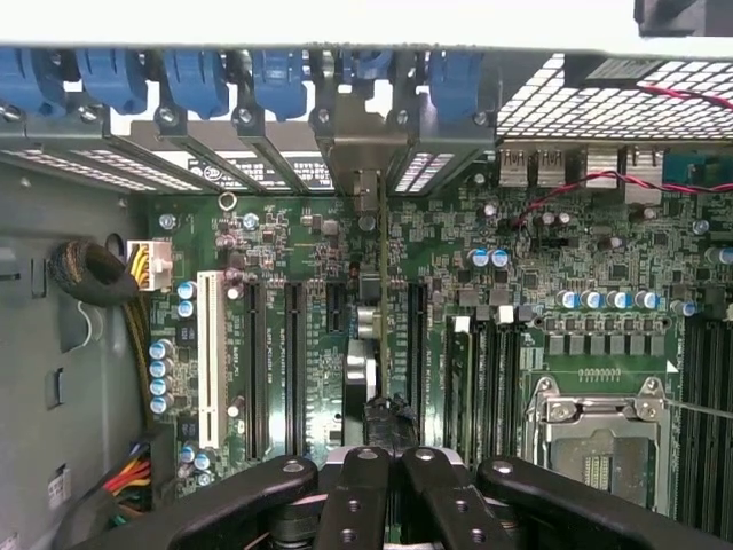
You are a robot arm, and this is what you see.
### From the camera, how far is point 501,196, in mm?
223 millimeters from the camera.

### i need the depth for point 201,143
In mm, please.
129 millimeters or so.

### Would point 528,413 be more than 160 millimeters from the camera in this shot? Yes or no?
Yes.

### Is it more than 200 millimeters from the camera to point 142,115? Yes or no?
No.

